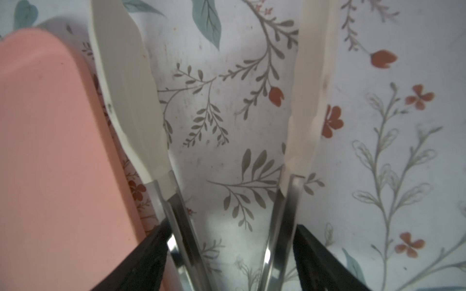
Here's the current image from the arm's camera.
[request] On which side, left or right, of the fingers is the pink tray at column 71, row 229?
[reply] Left.
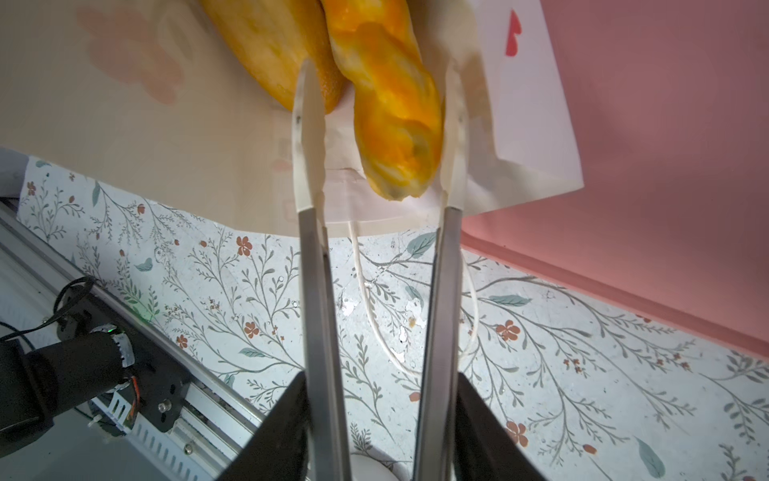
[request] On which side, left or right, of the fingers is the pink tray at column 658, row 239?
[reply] Right.
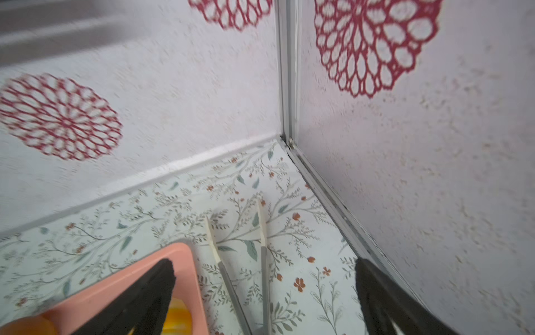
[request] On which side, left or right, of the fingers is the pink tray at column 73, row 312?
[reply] Left.
